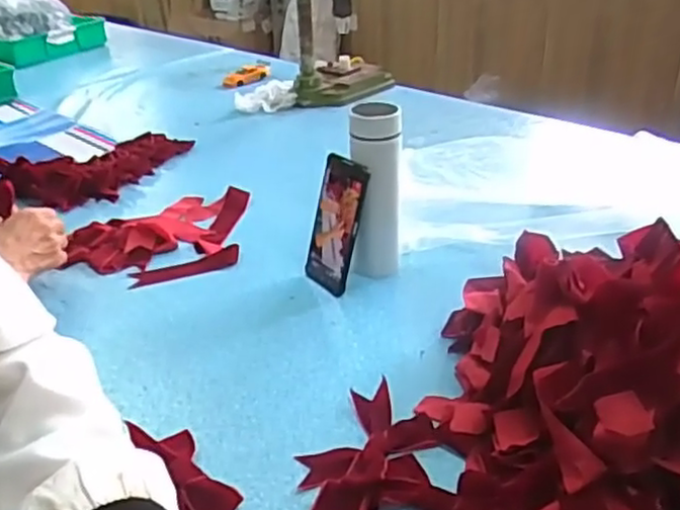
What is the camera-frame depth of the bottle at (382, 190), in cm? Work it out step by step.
Edges: (374, 102), (374, 278)
Actual size across the line of sight ≈ 22.7 cm
Apparent size = 278 − 102 = 176 px
Focal length ≈ 690 px
Depth = focal length × actual size ÷ apparent size = 690 × 22.7 ÷ 176 = 89.0 cm
